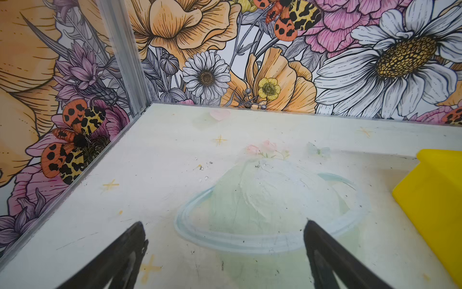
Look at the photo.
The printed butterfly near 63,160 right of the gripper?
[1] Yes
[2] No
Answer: [2] No
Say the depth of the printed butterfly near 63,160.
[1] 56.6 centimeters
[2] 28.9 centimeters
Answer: [2] 28.9 centimeters
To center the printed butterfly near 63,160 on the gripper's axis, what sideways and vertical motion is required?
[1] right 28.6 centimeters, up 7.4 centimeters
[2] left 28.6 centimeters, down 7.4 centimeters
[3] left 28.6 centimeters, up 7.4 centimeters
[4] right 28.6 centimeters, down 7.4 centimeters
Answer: [2] left 28.6 centimeters, down 7.4 centimeters
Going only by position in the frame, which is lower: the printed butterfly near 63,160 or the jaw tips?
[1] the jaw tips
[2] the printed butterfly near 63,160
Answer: [1] the jaw tips
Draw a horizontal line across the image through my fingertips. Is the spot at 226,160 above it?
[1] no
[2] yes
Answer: [2] yes
